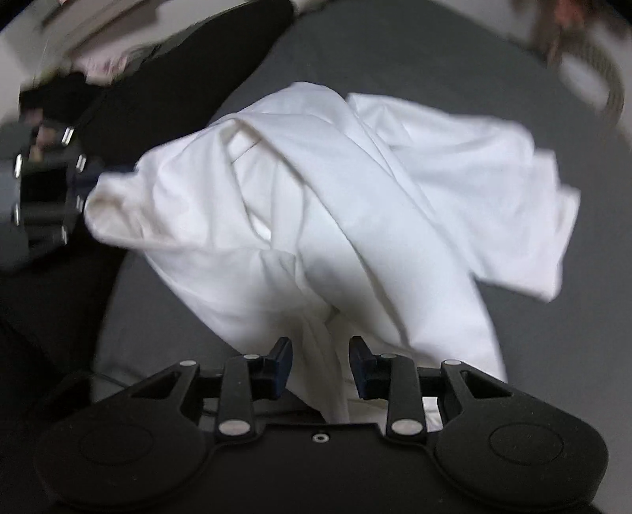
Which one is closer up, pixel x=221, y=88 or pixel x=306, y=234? The closer one is pixel x=306, y=234.
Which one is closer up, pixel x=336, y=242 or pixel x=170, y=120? The closer one is pixel x=336, y=242.
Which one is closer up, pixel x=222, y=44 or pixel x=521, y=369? The closer one is pixel x=521, y=369.
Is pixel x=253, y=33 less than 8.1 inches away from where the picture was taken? No
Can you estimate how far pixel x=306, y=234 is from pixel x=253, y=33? I get 16.3 inches.
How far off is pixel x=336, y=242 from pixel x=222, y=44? Straight line: 15.0 inches.
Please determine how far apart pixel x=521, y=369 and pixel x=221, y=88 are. Best guess: 18.1 inches.
